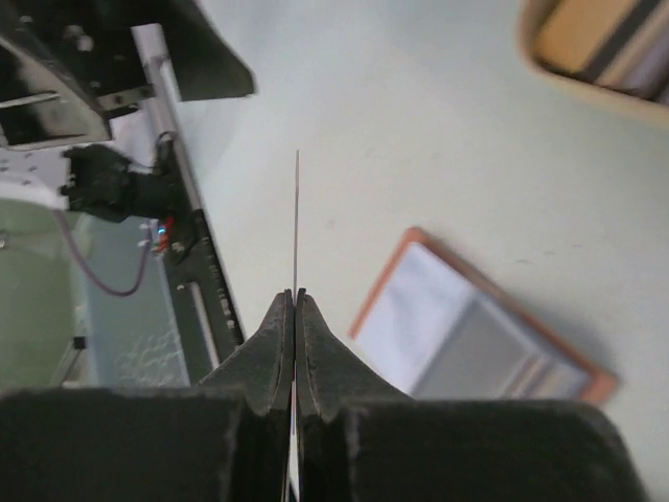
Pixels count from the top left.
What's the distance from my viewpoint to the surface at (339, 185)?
around 40.1 cm
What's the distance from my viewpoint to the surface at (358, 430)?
around 3.2 cm
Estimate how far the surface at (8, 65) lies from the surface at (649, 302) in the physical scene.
around 34.3 cm
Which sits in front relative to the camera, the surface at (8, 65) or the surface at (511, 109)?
the surface at (8, 65)
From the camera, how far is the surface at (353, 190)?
around 38.8 cm
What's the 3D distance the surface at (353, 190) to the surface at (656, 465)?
around 26.2 cm
